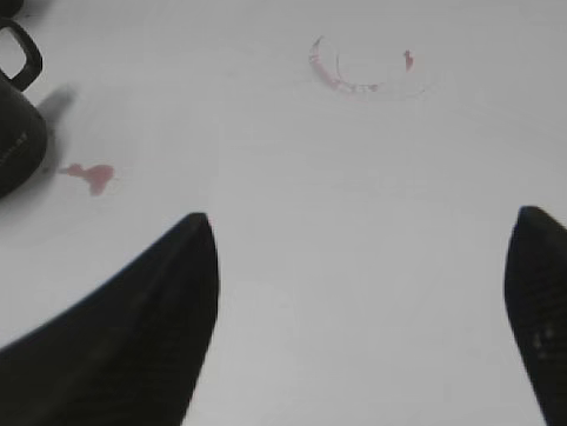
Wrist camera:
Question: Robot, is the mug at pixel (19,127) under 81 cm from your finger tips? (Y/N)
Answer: Y

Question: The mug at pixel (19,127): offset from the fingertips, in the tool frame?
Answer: left 21.6 cm, down 7.5 cm, forward 24.7 cm

